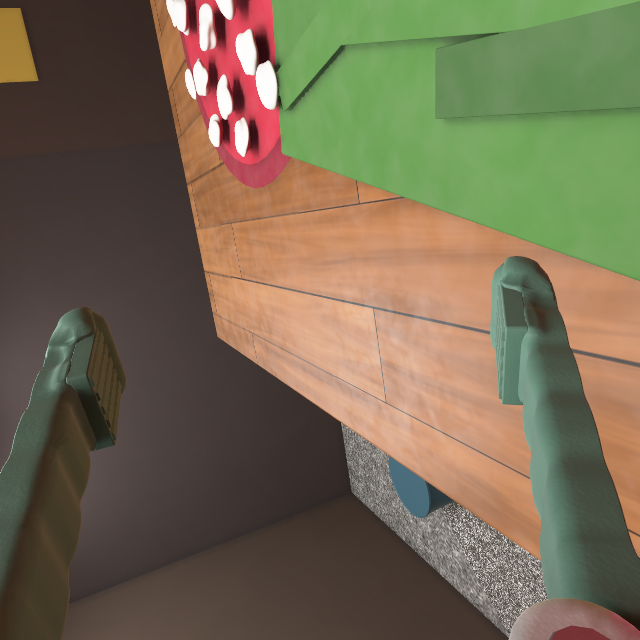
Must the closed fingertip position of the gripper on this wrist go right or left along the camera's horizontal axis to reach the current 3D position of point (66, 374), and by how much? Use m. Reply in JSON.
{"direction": "left", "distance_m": 0.062}

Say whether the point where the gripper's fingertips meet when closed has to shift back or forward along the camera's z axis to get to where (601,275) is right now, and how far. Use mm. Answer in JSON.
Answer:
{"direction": "forward", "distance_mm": 150}

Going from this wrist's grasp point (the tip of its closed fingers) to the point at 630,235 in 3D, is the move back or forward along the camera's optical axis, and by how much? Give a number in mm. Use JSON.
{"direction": "forward", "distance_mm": 119}

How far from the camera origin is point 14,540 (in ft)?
0.305

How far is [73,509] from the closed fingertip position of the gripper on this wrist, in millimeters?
88

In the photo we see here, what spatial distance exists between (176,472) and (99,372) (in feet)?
8.203

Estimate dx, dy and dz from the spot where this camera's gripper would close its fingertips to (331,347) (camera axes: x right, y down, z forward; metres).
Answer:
(0.023, 0.038, 0.577)

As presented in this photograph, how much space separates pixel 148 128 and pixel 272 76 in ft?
5.788

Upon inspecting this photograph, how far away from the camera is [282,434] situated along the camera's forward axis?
8.759 feet

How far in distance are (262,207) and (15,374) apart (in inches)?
68.87

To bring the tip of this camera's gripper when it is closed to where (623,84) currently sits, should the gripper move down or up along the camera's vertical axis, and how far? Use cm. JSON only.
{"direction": "up", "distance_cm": 12.4}

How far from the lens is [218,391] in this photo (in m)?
2.501

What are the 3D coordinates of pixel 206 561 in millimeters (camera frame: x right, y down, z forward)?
(-544, 1157, 2491)

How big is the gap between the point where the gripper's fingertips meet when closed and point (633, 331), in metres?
0.241

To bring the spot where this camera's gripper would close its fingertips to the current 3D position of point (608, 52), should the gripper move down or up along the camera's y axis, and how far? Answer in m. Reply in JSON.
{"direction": "up", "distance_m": 0.143}

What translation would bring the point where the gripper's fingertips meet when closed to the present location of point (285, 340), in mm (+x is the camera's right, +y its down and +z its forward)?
(-56, 36, 765)

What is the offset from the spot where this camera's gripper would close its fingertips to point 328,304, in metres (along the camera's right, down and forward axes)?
(0.018, -0.023, 0.551)

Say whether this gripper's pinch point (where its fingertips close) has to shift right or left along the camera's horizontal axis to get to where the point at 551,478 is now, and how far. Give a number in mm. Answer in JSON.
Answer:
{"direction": "right", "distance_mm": 47}

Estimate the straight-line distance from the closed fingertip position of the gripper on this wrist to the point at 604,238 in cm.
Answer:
22.7

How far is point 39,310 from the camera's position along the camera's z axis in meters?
2.145
